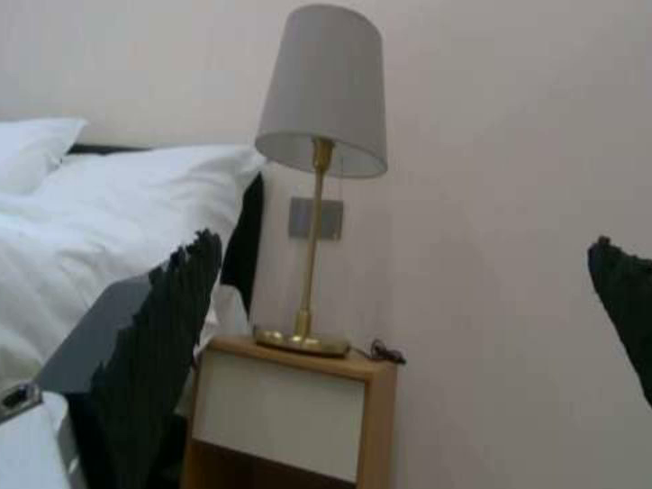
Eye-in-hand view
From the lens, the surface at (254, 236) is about 131.9 centimetres away.
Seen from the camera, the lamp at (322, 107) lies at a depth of 89.6 centimetres.
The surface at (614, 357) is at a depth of 97.9 centimetres.
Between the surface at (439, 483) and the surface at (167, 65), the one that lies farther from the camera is the surface at (167, 65).
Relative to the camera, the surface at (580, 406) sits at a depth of 99.6 centimetres.
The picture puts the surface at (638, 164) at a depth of 100.7 centimetres.
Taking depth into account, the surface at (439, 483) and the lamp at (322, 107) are 75.8 centimetres apart.
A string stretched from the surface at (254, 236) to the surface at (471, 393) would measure 69.6 centimetres.
